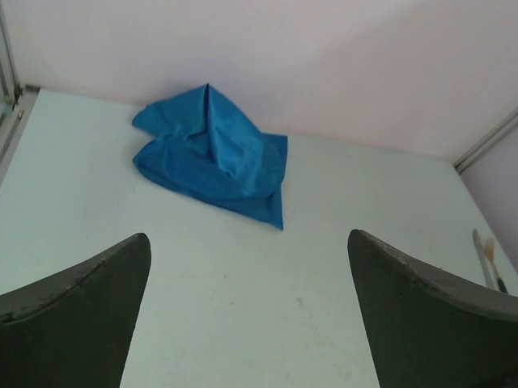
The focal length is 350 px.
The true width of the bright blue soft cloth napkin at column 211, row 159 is 195 mm.
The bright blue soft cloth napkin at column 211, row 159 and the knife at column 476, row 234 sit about 690 mm from each other.
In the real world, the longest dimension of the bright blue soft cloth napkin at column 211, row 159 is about 332 mm.
